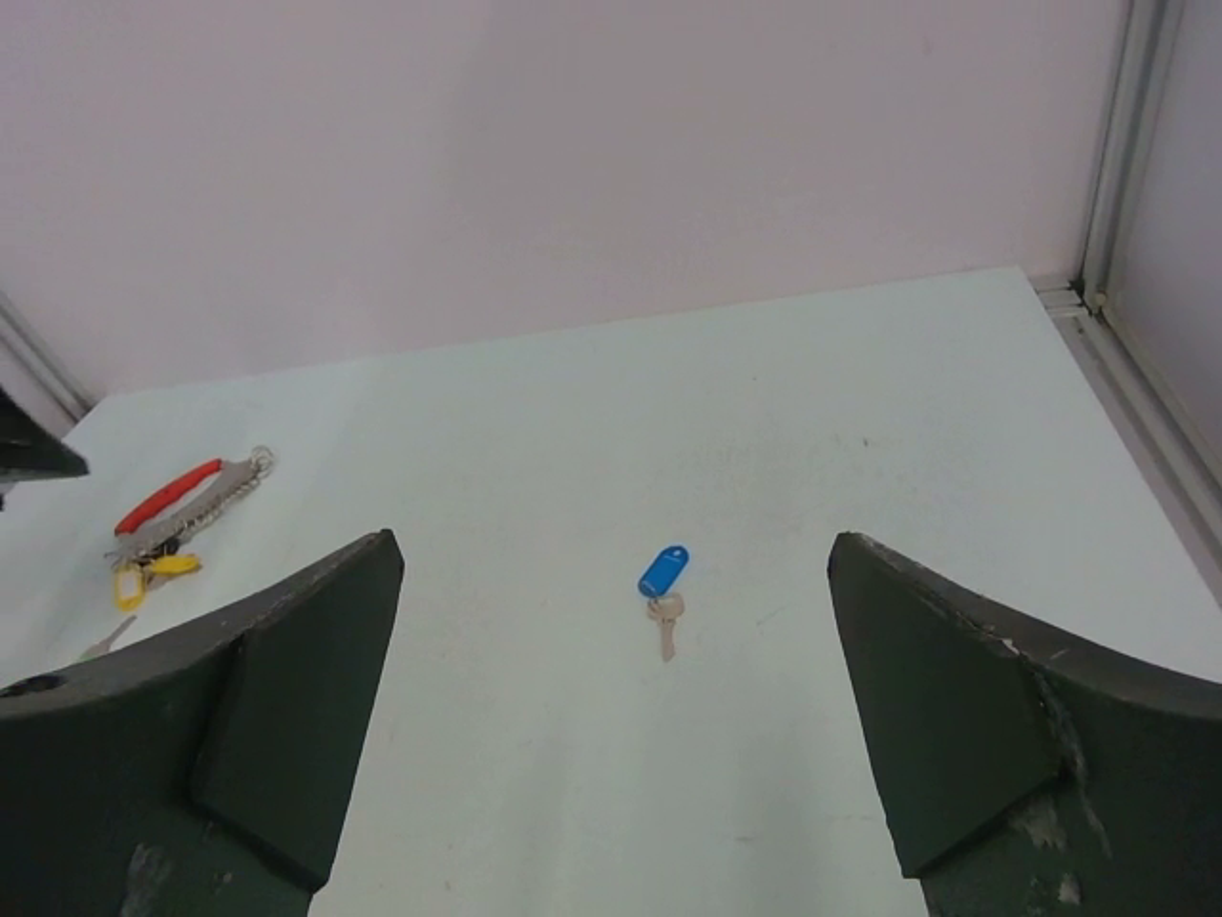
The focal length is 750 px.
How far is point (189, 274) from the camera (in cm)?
83.5
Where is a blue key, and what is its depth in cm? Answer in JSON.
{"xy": [669, 564], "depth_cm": 53.2}
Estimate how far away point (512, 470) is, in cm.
65.8
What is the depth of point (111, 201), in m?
0.782
